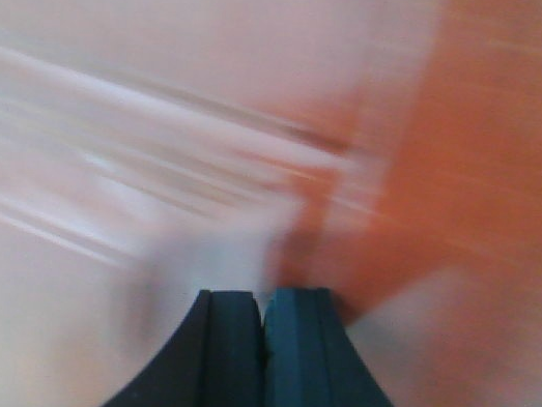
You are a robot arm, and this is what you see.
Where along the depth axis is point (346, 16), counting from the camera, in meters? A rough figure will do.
Roughly 0.09 m.

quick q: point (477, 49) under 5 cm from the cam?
No

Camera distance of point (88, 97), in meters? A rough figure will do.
It's about 0.12 m away.

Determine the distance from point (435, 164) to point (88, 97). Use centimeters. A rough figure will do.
~8 cm

